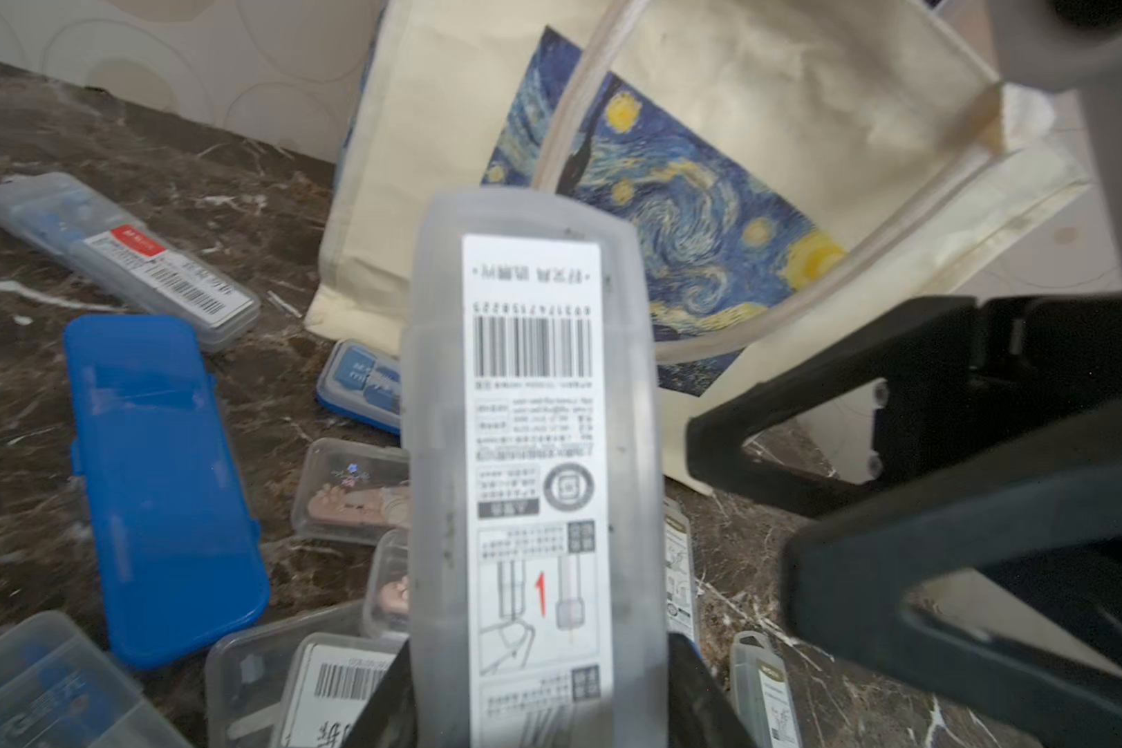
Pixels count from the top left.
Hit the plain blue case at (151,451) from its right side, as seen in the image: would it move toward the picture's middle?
No.
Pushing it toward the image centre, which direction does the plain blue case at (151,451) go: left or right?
Right.
